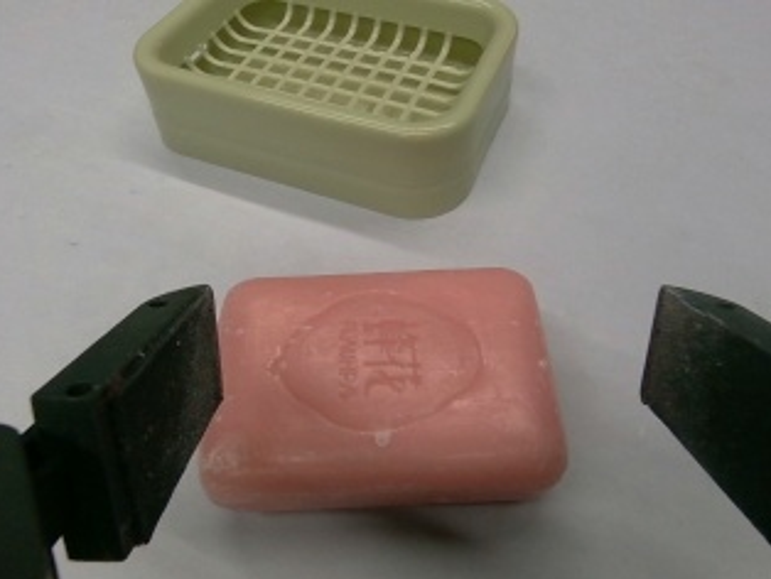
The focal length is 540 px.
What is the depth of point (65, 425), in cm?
6.2
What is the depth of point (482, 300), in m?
0.127
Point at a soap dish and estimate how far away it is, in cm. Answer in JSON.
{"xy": [332, 118], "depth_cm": 15.8}
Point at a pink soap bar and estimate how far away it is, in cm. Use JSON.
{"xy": [389, 408], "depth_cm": 11.3}
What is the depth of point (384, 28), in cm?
20.9
